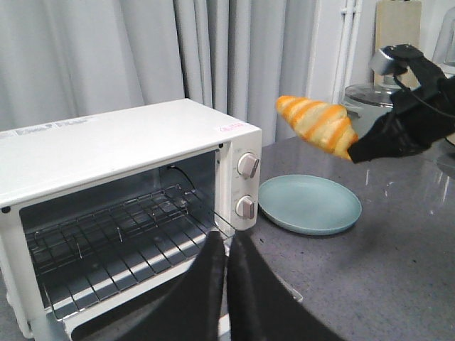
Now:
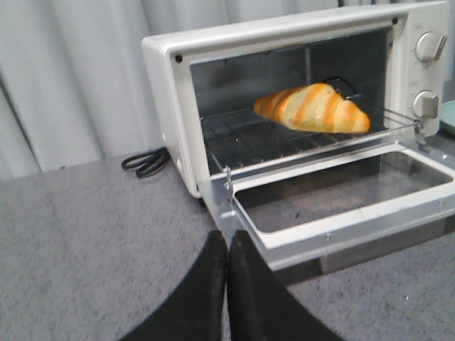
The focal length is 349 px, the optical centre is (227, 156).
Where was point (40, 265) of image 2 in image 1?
out of view
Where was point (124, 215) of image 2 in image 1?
out of view
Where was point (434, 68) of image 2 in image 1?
[251, 178]
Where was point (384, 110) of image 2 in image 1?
[215, 210]
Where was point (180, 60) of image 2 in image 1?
[8, 210]
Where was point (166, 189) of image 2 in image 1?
out of view
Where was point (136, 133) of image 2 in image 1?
out of view
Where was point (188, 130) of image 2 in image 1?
[17, 273]
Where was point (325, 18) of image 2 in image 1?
[160, 155]
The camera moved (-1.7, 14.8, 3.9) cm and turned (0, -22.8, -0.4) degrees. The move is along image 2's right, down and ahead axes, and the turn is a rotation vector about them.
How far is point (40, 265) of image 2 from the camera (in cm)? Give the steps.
In image 1: out of view, so can't triangulate
Depth by eye ≈ 37.9 cm
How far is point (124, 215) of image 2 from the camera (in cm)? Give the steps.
In image 1: out of view, so can't triangulate
Depth by eye ≈ 45.0 cm
